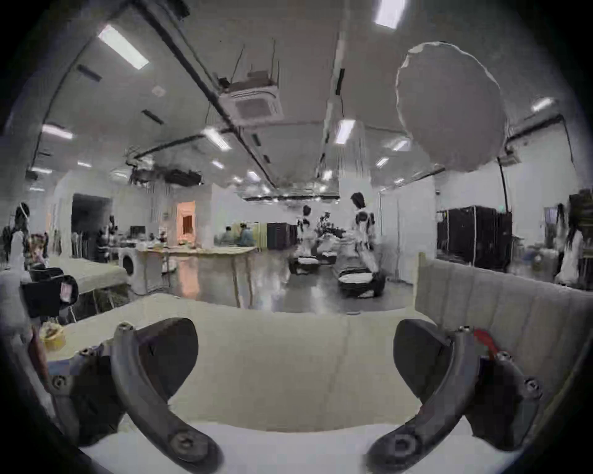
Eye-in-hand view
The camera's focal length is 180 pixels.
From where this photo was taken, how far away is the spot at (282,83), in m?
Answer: 3.64
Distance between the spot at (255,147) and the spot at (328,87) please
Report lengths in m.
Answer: 4.62
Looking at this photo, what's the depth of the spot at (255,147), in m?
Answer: 7.40
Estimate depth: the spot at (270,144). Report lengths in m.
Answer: 7.23
